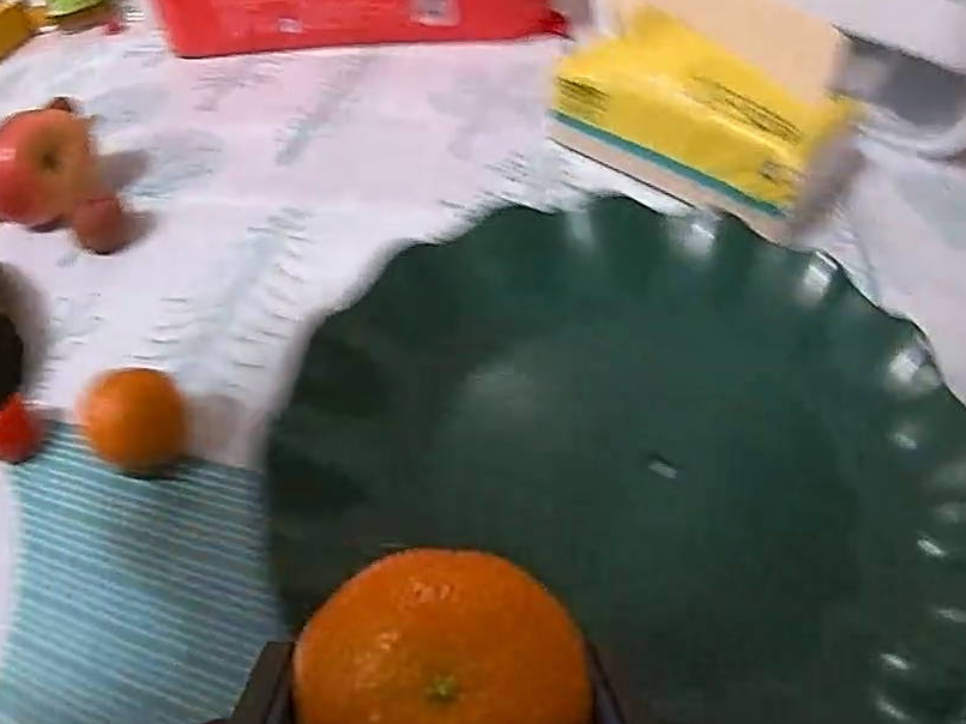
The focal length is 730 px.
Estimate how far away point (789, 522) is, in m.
0.215
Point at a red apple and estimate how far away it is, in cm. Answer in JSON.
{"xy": [34, 166], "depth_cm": 31.8}
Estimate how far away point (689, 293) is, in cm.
26.9
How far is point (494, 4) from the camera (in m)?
0.411
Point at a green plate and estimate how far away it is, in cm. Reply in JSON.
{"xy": [734, 463], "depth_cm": 22.9}
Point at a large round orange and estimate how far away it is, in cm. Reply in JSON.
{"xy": [440, 691], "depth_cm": 9.3}
